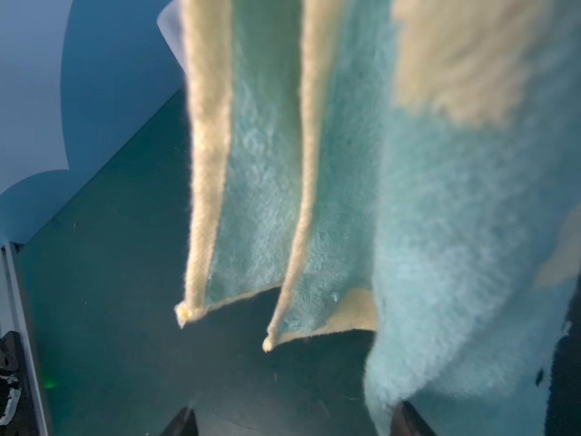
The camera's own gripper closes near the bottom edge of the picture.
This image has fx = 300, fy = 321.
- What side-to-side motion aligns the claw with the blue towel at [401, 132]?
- 2.4 centimeters right
